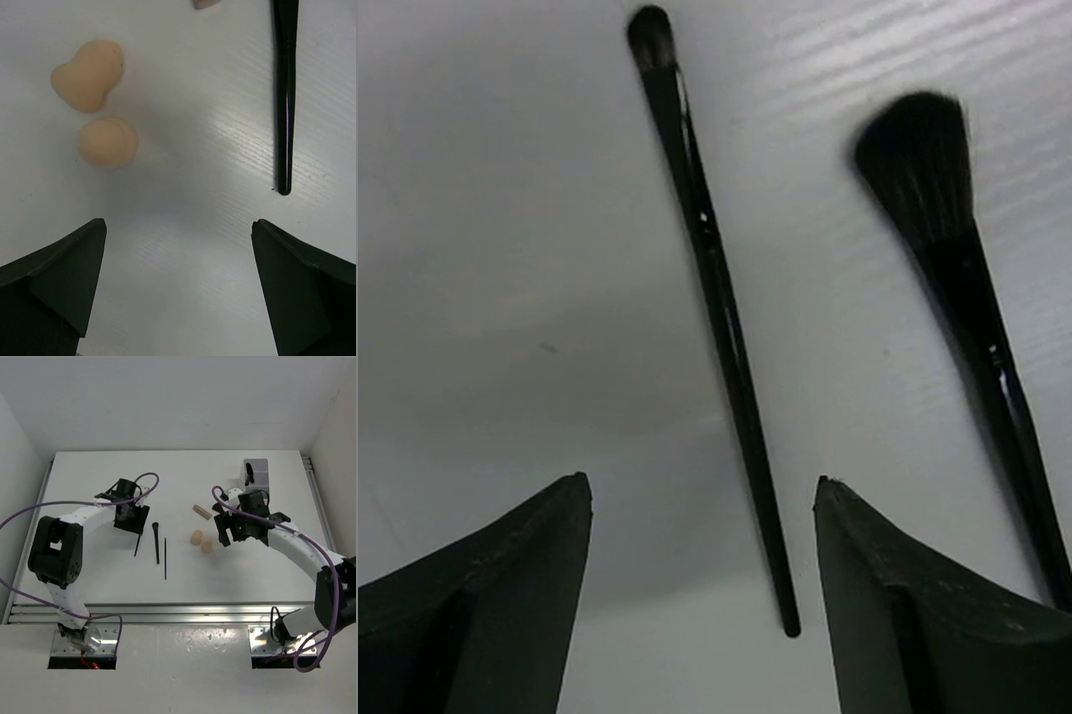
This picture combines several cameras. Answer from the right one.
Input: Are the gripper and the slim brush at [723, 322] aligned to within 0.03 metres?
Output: yes
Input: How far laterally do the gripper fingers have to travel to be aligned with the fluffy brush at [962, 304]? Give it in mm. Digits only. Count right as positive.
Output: +65
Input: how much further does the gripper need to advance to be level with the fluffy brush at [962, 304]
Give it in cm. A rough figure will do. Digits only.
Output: 4
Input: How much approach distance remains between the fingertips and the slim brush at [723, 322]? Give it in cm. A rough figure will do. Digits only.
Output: 4
